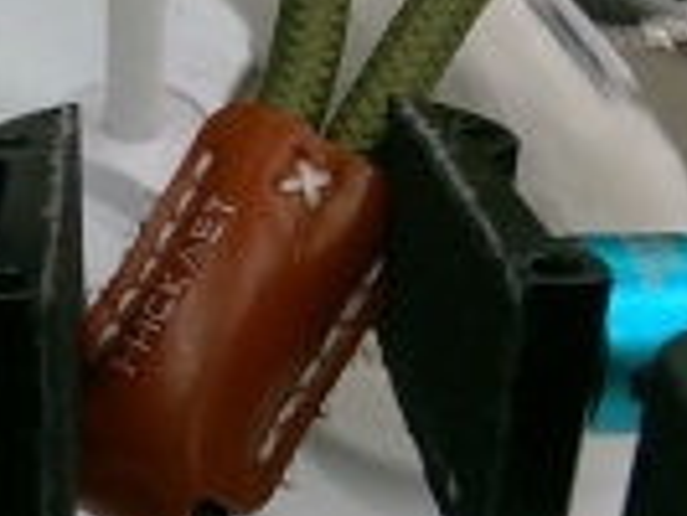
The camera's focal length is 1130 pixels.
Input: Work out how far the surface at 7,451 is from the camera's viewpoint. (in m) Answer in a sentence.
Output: The distance from the camera to the surface at 7,451 comes out to 0.079 m.
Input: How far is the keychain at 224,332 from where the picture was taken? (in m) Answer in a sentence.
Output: Judging by eye, the keychain at 224,332 is 0.098 m from the camera.
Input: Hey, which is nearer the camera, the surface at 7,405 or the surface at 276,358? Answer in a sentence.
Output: Of the surface at 7,405 and the surface at 276,358, the shallower in depth is the surface at 7,405.
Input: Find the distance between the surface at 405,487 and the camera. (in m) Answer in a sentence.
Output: The scene depth at the surface at 405,487 is 0.287 m.
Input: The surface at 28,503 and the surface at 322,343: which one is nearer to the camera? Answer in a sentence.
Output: Between the surface at 28,503 and the surface at 322,343, the one closer to the camera is the surface at 28,503.
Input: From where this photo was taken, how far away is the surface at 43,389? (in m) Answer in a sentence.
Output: The range from the camera to the surface at 43,389 is 0.078 m.
